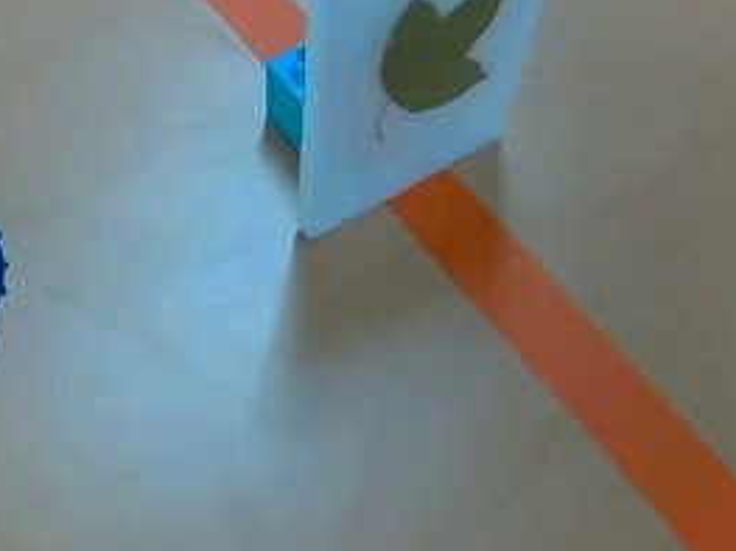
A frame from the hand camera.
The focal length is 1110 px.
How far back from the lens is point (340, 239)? 25.3 cm, roughly.
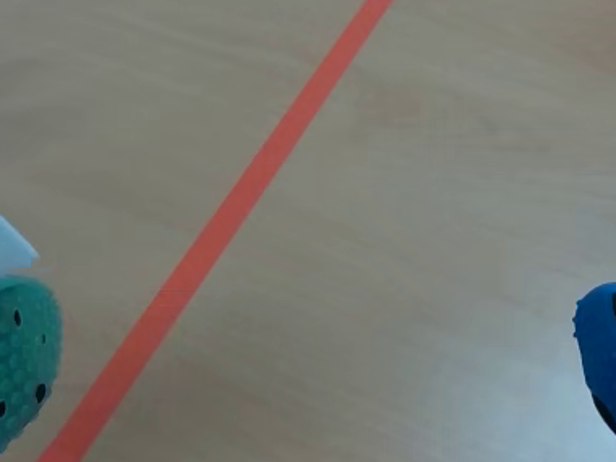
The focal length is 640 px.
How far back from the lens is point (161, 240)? 40.4 cm, roughly.
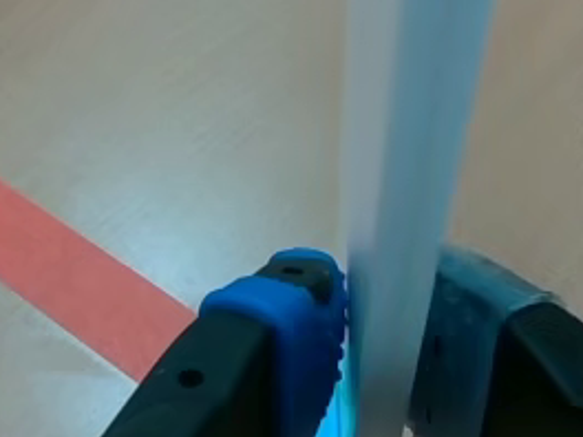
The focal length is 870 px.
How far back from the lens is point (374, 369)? 9.7 cm, roughly.
